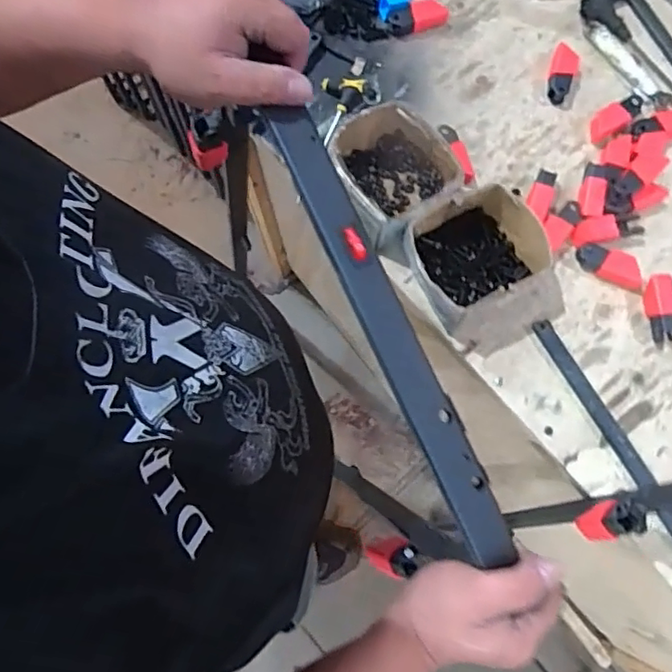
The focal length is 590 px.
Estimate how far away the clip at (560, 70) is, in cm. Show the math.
Opposite edges: (568, 46), (555, 106)
Physical size ≈ 8.8 cm
Apparent size = sqrt((568 - 555)^2 + (106 - 46)^2) = 61 px
Depth = focal length * physical size / apparent size = 590 * 8.8 / 61 = 85.1 cm
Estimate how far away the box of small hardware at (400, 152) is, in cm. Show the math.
Opposite edges: (337, 128), (405, 265)
Physical size ≈ 19.9 cm
Apparent size = sqrt((405 - 337)^2 + (265 - 128)^2) = 153 px
Depth = focal length * physical size / apparent size = 590 * 19.9 / 153 = 76.7 cm
